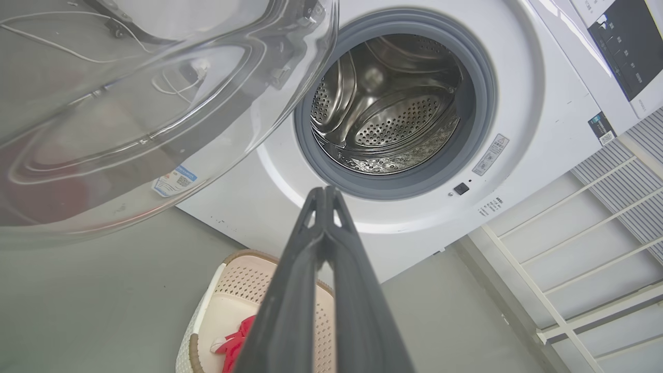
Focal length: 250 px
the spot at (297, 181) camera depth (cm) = 53.9
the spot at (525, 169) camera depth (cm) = 46.3
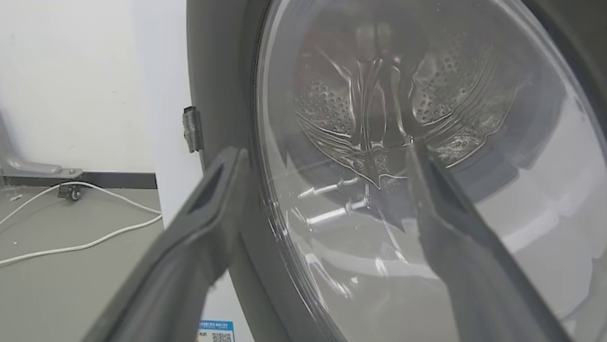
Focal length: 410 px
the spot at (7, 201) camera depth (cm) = 119.7
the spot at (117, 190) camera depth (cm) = 123.6
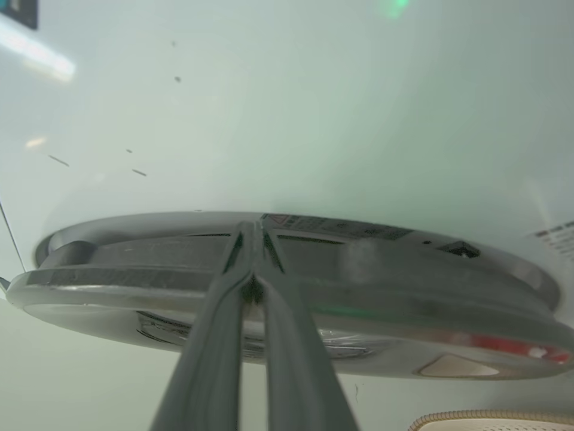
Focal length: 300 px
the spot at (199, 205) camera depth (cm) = 12.9
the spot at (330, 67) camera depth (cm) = 8.1
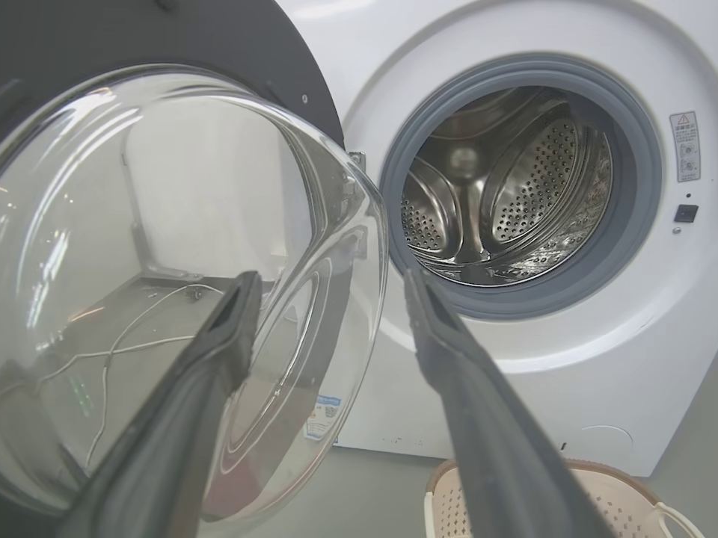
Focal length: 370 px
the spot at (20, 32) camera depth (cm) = 14.6
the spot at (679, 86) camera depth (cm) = 39.7
